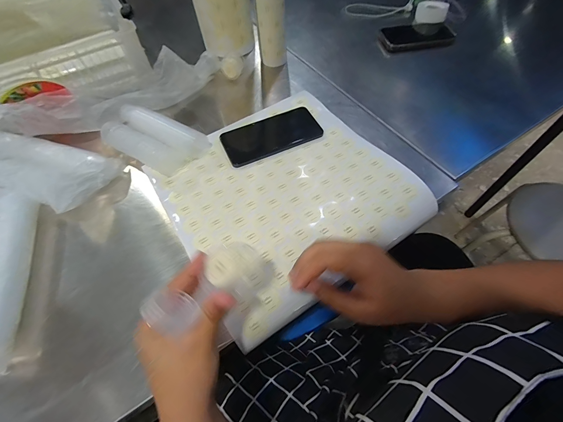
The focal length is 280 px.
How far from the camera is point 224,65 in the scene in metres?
0.56

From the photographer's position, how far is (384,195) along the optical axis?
391mm

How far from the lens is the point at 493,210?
3.310 ft

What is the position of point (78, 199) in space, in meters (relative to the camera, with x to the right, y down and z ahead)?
(-0.280, -0.016, 0.389)

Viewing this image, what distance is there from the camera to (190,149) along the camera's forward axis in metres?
0.45

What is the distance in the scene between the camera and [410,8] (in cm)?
67.2

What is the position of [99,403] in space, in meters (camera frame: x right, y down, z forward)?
(-0.231, 0.245, 0.359)

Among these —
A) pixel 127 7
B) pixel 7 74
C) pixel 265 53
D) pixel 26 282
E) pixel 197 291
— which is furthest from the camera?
pixel 127 7

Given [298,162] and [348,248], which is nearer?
[348,248]

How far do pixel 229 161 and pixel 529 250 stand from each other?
77.6 cm

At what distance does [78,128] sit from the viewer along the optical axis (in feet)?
1.50

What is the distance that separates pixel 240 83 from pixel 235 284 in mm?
462

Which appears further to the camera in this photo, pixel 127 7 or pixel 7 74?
pixel 127 7

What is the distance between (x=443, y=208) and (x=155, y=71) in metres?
1.26

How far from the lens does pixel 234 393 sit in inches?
16.94

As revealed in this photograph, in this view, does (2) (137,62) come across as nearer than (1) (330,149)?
No

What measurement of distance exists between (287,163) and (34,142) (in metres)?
0.40

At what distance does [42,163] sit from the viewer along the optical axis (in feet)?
1.38

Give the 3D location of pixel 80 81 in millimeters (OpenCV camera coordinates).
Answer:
(-349, -224, 490)

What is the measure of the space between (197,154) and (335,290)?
31.8 cm

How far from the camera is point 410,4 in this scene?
2.200 ft

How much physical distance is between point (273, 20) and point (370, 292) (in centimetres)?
48.8

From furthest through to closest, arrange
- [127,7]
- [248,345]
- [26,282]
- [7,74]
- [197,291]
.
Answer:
[127,7], [7,74], [26,282], [248,345], [197,291]
